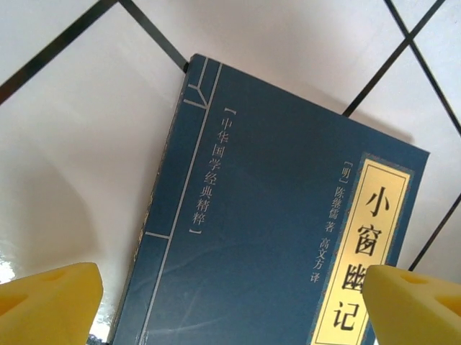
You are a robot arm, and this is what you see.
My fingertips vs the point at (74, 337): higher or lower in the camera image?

Higher.

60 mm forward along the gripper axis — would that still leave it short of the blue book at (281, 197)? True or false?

False.

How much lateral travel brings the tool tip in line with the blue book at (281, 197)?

Right by 20 mm.

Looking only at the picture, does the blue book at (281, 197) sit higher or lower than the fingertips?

Higher.

